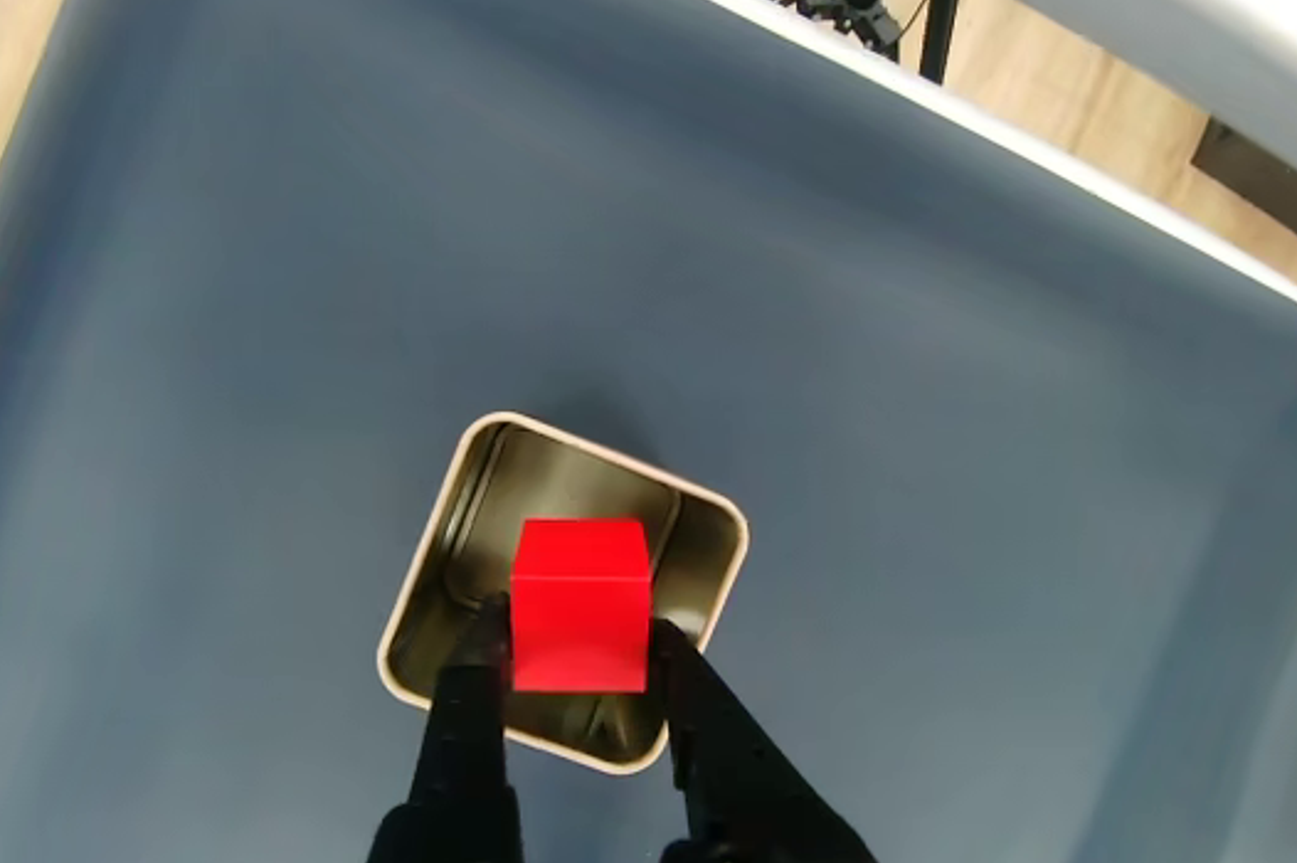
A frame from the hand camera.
Operator: what depth is the red cube at 578,602 at
Robot: 13.9 centimetres.
Operator: The red cube at 578,602: how wide?
Robot: 3.2 centimetres.
